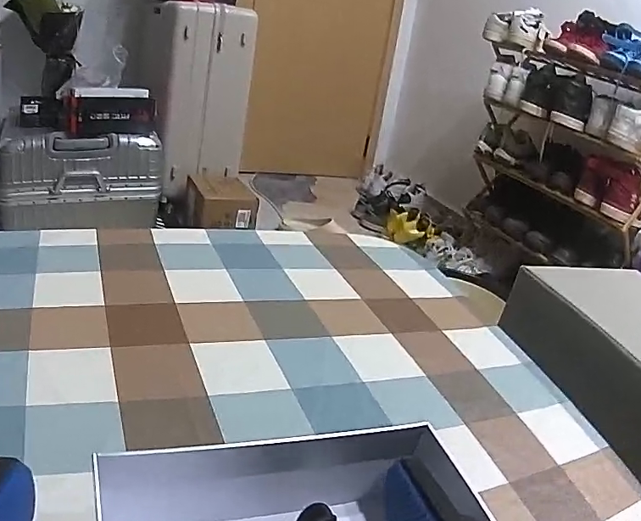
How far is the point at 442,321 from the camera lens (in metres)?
0.532

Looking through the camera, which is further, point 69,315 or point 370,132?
point 370,132

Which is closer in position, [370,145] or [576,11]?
[576,11]

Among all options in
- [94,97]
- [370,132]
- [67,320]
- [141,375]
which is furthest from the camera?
[370,132]

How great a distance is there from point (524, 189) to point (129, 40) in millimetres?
1587

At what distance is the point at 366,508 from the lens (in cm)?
28.7

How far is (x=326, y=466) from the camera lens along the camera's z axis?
26.1 cm

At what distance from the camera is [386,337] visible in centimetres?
47.9

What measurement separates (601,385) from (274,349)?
1.171ft

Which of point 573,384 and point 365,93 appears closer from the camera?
point 573,384

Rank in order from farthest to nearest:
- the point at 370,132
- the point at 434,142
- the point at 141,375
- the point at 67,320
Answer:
the point at 370,132, the point at 434,142, the point at 67,320, the point at 141,375

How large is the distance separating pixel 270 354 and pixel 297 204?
171.4cm

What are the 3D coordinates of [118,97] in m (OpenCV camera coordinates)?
(-0.525, -0.459, 1.298)

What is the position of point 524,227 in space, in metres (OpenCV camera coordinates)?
(0.682, -0.122, 1.647)

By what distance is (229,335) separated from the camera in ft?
1.383

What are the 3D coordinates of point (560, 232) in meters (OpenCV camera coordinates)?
(0.802, -0.111, 1.604)

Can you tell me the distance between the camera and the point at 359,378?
411 mm

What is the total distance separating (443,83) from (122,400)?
7.436 feet

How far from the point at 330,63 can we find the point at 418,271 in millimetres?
1925

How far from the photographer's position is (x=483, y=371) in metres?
0.463

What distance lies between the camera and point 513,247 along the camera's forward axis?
1689 millimetres

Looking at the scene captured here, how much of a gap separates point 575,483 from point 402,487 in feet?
1.083

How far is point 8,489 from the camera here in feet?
0.272
